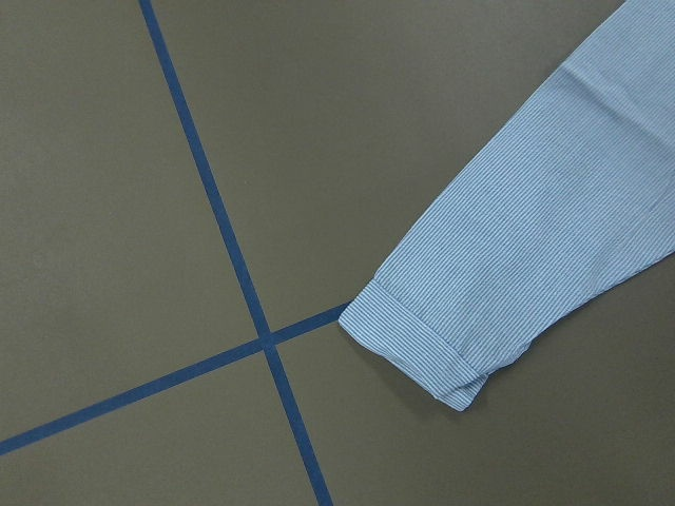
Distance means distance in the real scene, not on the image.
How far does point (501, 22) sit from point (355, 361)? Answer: roughly 31.6cm
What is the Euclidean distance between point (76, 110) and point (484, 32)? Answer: roughly 36.1cm
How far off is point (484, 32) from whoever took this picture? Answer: roughly 42.5cm
